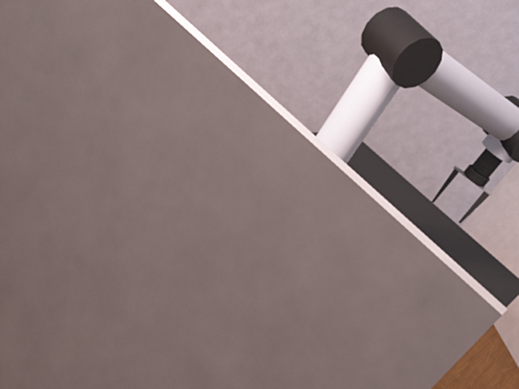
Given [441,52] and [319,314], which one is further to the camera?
[441,52]

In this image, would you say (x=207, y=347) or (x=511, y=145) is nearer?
(x=207, y=347)

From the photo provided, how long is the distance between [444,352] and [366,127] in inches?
35.11

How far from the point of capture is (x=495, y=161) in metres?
1.78

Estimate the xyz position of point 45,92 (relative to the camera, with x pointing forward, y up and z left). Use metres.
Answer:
(0.839, 0.113, 0.238)

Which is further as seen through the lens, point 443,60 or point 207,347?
point 443,60

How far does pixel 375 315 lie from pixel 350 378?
0.07 meters

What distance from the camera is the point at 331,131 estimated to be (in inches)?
58.96

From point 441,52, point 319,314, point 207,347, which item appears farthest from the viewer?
point 441,52

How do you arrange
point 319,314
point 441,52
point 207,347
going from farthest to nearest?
point 441,52 → point 207,347 → point 319,314

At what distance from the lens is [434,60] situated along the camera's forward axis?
1414 millimetres

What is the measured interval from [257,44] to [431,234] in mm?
2176

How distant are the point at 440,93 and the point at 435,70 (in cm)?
10.2

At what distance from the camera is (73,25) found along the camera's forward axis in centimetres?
80.8

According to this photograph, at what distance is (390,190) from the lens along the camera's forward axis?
223.7cm

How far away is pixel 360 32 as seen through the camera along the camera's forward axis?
409.4 cm

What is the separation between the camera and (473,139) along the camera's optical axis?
4584 millimetres

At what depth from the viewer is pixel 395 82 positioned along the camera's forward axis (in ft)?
4.62

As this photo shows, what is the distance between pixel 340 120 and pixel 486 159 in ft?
1.60

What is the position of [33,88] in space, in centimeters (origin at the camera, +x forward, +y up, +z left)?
(84.8, 11.8, 25.3)

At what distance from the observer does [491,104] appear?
1.61 m

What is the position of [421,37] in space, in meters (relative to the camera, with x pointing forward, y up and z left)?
(1.366, 0.283, -0.292)

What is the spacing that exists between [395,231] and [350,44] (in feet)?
11.81
